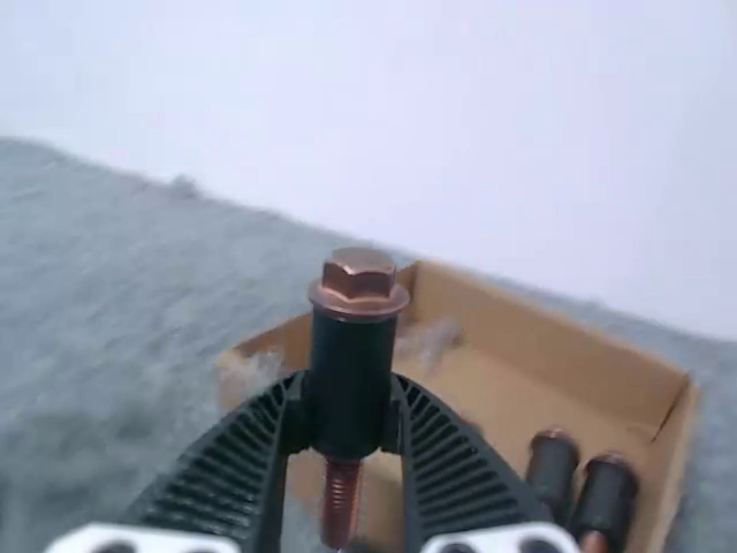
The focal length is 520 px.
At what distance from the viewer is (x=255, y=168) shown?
19.11 inches

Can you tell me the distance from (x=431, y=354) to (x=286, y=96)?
0.903 ft

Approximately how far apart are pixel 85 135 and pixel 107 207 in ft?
0.527

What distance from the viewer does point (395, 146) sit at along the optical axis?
1.405ft

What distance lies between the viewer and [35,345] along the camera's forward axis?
0.860ft

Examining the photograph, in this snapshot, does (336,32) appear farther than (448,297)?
Yes

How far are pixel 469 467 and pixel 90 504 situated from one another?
0.510ft

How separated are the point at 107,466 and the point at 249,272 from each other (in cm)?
19.1

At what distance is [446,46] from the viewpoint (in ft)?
1.268

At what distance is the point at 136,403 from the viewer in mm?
234

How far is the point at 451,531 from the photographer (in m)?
0.079

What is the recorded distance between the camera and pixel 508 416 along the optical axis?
25.7cm

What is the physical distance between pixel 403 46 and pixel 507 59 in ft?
0.260

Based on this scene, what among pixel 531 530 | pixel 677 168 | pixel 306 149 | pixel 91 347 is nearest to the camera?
pixel 531 530

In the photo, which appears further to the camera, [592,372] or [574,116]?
[574,116]

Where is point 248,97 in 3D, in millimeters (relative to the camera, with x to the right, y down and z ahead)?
(-116, -159, 461)

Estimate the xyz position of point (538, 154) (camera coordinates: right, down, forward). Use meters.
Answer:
(0.119, -0.092, 0.390)

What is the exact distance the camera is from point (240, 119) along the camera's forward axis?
472 mm

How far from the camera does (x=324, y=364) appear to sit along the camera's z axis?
0.110 meters

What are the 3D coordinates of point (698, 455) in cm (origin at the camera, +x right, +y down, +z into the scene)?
(15.6, 8.7, 25.5)

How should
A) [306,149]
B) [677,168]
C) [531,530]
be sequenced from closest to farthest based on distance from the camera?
[531,530] → [677,168] → [306,149]

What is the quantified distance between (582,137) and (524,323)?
168 mm

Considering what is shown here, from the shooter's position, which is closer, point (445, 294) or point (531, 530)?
point (531, 530)
